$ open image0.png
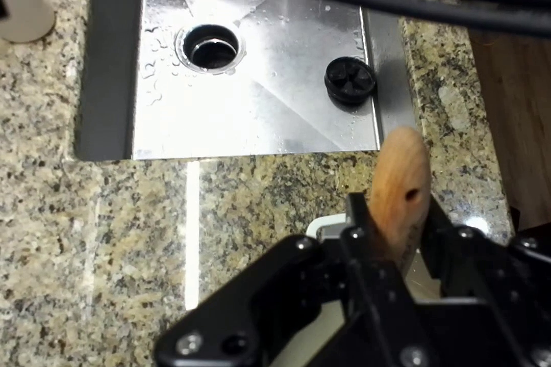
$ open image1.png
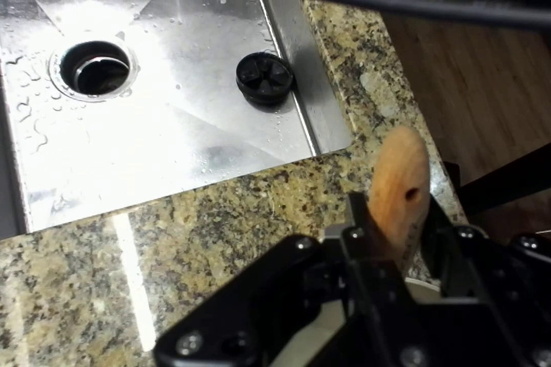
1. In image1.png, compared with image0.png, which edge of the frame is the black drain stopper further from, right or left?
right
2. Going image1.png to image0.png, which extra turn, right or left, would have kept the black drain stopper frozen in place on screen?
right
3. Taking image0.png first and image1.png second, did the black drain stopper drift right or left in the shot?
left
